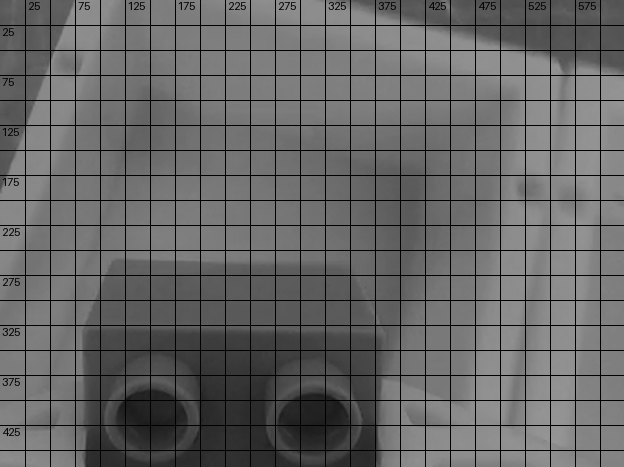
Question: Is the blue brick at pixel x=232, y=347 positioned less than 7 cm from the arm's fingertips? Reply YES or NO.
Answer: YES.

